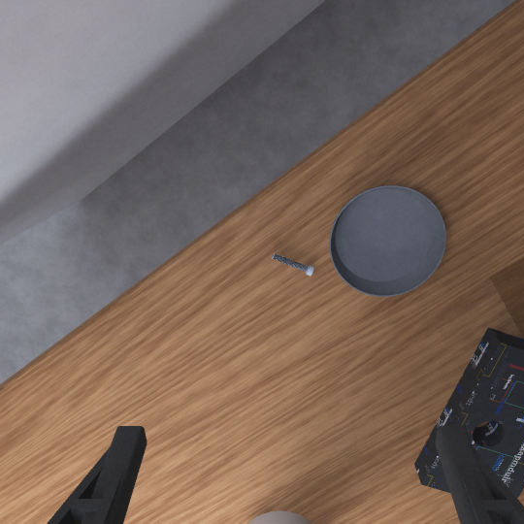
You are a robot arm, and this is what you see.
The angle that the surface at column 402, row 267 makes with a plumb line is 90 degrees.
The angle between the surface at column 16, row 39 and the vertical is 0 degrees.
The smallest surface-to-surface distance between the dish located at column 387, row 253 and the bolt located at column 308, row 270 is 2.0 cm.
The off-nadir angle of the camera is 20 degrees.
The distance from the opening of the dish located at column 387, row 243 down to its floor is 1.9 cm.
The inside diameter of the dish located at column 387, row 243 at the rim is 9.6 cm.
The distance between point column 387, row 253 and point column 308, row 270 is 7.2 cm.
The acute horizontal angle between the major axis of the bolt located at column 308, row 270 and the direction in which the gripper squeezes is 23 degrees.
